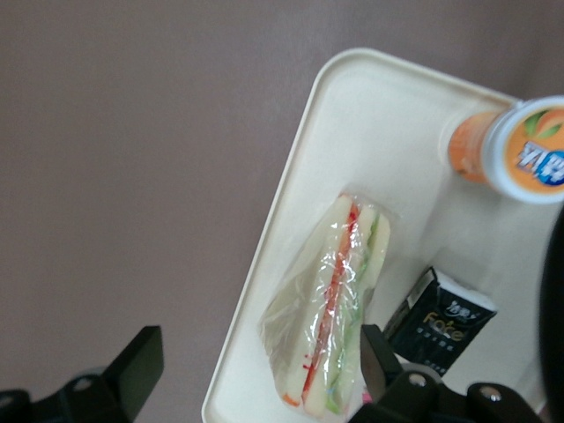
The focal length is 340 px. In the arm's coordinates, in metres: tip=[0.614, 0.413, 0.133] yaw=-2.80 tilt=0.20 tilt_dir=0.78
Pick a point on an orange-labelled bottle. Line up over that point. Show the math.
Orange-labelled bottle: pixel (511, 150)
Spot straight below the gripper: (304, 240)
Gap right in the image ≈ 0.119 m
Gap up in the image ≈ 0.076 m
Image right, in the arm's axes = (cos(yaw), sin(yaw)) = (cos(-2.80), sin(-2.80)) = (-0.942, -0.335)
Image up, in the arm's axes = (-sin(yaw), cos(yaw)) = (0.335, -0.942)
Move = gap right × image right + gap up × image up = 0.119 × (-0.942, -0.335) + 0.076 × (0.335, -0.942) = (-0.087, -0.111) m
New position = tip + move = (0.614, 0.413) + (-0.087, -0.111) = (0.527, 0.302) m
Distance to move = √((-0.087)² + (-0.111)²) = 0.141 m
Lined up before moving (within 0.02 m)? 0.141 ≥ 0.02, so no
